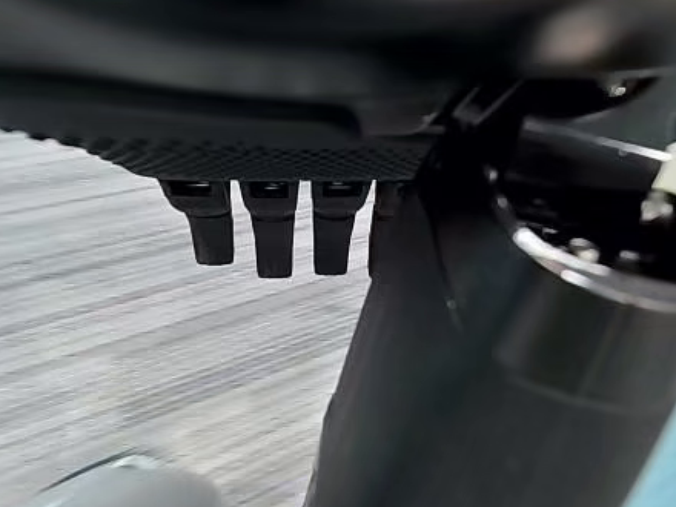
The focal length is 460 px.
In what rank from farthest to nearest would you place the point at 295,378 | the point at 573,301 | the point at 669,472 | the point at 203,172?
1. the point at 295,378
2. the point at 669,472
3. the point at 203,172
4. the point at 573,301

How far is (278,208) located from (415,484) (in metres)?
0.10

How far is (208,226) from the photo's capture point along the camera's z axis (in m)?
0.17

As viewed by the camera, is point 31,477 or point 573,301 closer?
point 573,301

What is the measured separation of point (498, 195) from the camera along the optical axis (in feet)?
0.17

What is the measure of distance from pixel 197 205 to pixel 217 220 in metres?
0.02

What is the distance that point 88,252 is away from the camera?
21.58 inches

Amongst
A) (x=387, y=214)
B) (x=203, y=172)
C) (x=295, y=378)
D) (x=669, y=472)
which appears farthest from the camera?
(x=295, y=378)

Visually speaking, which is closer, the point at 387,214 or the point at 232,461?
the point at 387,214

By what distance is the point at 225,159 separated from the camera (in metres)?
0.07

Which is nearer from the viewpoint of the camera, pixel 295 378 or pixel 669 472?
pixel 669 472

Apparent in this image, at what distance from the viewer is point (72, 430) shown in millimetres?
502

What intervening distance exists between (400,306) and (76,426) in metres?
0.56

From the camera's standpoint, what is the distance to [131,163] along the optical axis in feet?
0.26

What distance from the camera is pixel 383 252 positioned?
7.1 cm

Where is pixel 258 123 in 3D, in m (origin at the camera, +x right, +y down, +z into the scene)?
(-0.010, -0.016, 0.055)

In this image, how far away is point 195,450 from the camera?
53.1 cm

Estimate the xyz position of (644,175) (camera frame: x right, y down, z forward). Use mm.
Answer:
(32, -8, 51)

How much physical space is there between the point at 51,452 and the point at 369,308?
1.827 ft

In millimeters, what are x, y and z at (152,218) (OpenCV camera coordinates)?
(-236, -44, 580)

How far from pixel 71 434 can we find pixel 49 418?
0.093 feet

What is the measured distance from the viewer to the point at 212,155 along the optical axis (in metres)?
0.07

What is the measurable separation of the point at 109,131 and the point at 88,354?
54.8 centimetres
